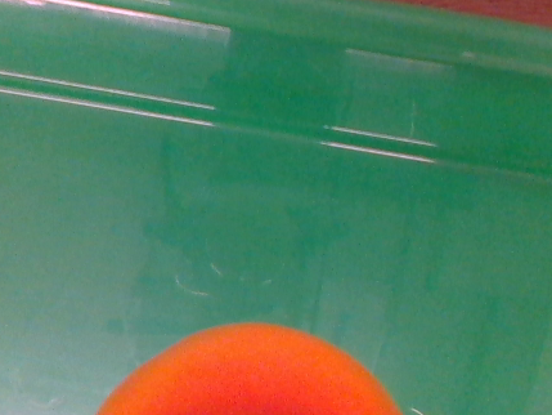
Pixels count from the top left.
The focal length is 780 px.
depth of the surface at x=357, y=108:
31.1 centimeters
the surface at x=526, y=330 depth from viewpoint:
32.3 centimeters
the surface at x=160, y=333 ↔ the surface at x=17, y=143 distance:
9.4 centimeters
